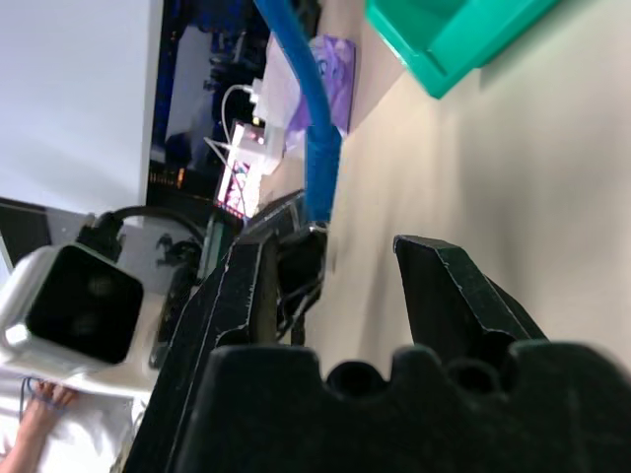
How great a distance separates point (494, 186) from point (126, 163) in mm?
1116

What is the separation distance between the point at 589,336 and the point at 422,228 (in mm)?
117

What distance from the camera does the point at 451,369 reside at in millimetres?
63

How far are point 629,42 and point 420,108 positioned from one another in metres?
0.137

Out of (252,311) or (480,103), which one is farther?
(480,103)

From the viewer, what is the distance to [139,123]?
1.004 meters

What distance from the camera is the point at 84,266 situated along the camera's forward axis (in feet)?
0.506

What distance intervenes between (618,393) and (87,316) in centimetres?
15.9

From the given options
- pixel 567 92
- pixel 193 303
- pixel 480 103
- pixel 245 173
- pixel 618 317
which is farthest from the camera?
pixel 245 173

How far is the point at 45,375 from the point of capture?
14.6 cm

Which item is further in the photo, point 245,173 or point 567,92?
point 245,173

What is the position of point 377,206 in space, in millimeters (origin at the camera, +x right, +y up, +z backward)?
(53, 23, -302)

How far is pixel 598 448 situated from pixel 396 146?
0.868ft

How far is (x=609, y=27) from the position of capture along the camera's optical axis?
0.490 feet

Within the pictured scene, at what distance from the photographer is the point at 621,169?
13.5cm

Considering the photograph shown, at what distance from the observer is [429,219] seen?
235 mm

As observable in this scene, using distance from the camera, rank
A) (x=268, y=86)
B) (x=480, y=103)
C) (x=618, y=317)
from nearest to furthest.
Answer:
(x=618, y=317) < (x=480, y=103) < (x=268, y=86)

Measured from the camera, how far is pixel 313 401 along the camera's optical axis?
54 millimetres

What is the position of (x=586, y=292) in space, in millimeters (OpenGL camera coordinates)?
(99, -20, -138)

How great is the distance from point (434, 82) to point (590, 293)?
12.9cm

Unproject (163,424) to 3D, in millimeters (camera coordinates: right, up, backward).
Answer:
(-25, -33, -67)

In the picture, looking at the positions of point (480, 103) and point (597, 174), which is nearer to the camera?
point (597, 174)

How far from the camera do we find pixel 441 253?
8.5 cm
